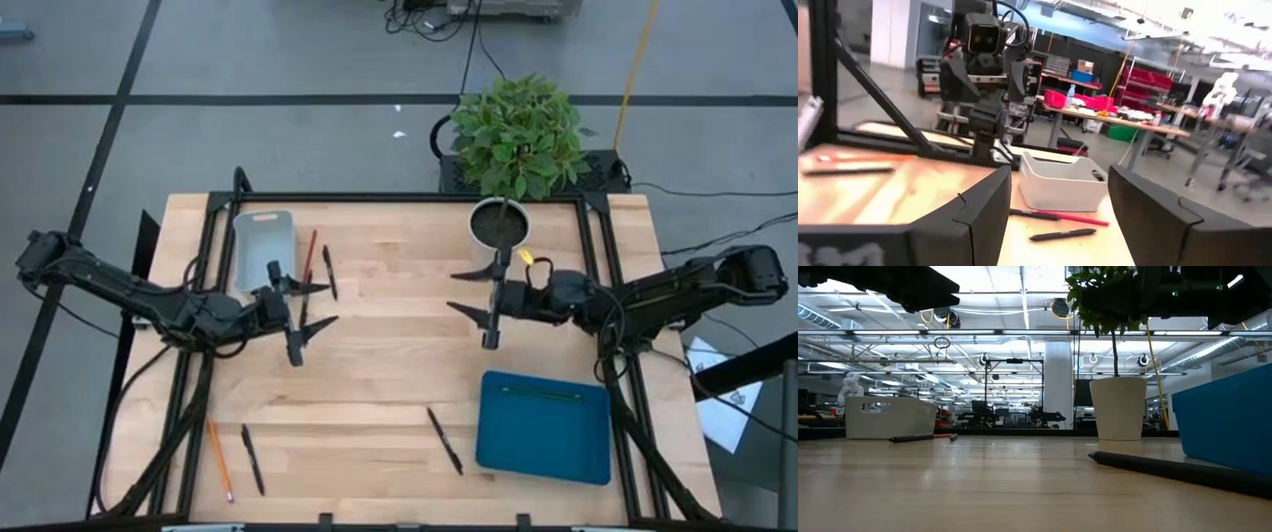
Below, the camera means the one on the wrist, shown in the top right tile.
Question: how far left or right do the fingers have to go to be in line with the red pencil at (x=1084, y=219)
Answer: Right: 89 millimeters.

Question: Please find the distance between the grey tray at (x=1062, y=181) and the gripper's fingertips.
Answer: 387 millimeters.

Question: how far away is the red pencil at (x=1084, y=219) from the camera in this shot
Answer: 499 millimeters.

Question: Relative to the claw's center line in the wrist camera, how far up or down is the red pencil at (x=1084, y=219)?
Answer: Down: 287 millimeters.

